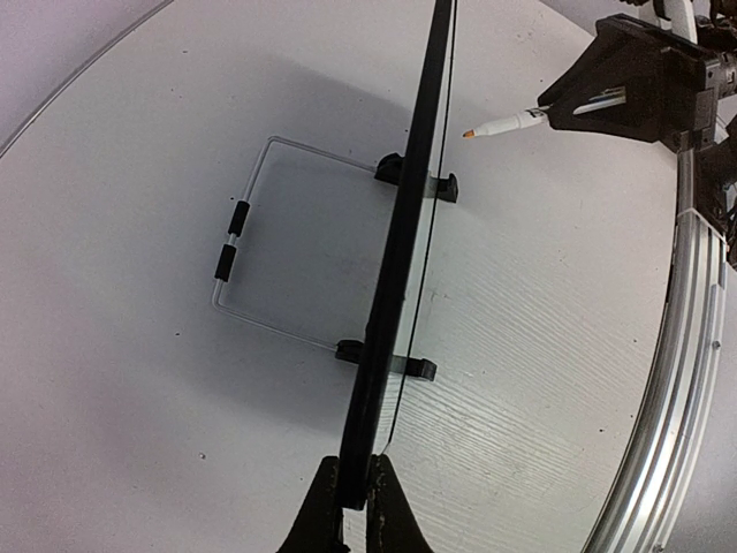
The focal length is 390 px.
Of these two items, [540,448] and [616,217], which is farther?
[616,217]

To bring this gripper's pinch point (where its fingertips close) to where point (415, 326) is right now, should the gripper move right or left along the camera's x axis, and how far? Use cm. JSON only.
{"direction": "right", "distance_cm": 4.4}

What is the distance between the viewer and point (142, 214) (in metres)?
0.297

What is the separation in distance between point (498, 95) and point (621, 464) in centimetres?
41.3

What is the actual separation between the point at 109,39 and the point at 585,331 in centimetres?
62.6

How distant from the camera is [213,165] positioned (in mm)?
320

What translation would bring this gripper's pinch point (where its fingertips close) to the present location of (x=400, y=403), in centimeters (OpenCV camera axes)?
(3.1, 4.8, 18.7)

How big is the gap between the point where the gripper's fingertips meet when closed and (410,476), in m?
0.202

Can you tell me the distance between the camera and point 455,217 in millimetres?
337

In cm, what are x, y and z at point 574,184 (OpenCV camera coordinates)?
(23.3, -9.1, 37.4)

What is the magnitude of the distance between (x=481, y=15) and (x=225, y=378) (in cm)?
54.6

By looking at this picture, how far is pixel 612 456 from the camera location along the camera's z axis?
0.938 feet

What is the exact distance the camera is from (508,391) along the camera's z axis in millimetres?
294

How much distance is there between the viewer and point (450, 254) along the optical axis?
0.325 m

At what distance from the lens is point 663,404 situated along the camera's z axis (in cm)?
30.0

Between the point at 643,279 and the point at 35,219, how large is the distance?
622mm

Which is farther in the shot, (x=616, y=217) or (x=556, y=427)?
(x=616, y=217)

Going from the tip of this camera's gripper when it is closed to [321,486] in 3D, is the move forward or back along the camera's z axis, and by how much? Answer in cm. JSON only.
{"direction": "back", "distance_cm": 1.8}

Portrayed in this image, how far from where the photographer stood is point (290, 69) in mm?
368

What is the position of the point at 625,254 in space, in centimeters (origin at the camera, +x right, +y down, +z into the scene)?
(29.0, -1.7, 35.8)

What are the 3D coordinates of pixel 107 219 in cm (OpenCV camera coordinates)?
(-21.7, -4.3, 29.1)

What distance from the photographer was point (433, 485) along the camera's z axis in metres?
0.263

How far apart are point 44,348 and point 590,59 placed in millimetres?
453

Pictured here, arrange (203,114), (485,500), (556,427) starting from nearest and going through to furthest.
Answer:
(485,500)
(556,427)
(203,114)

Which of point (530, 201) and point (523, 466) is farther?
point (530, 201)

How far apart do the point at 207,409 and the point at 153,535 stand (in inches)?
4.48

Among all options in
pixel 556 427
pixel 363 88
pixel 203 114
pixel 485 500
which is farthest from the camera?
pixel 363 88
